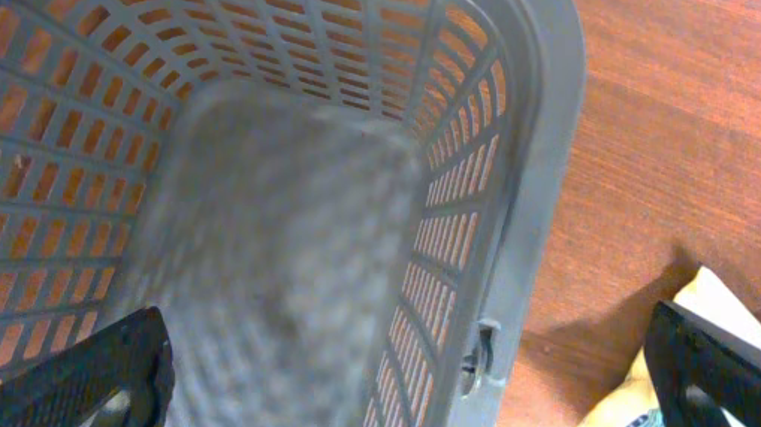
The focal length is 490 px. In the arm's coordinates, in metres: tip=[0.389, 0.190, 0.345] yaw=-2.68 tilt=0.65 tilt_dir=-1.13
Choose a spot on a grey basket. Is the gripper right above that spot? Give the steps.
Grey basket: at (311, 47)
Where the gripper would land: (404, 273)
Error right in the picture ≈ -0.065 m
Error up in the picture ≈ 0.155 m
Picture right, in the arm's axes = (cos(yaw), sin(yaw)) = (cos(-2.68), sin(-2.68)) = (-0.895, -0.445)
Picture up, in the arm's axes = (-sin(yaw), cos(yaw)) = (0.445, -0.895)
Move = error right · picture right + error up · picture up = -0.065 · (-0.895, -0.445) + 0.155 · (0.445, -0.895) = (0.127, -0.110) m
Goal = tip + move = (0.389, 0.190) + (0.127, -0.110) = (0.516, 0.080) m
Length of the move = √(0.127² + (-0.110)²) = 0.168 m
Lined up (within 0.02 m)? 0.168 ≥ 0.02, so no
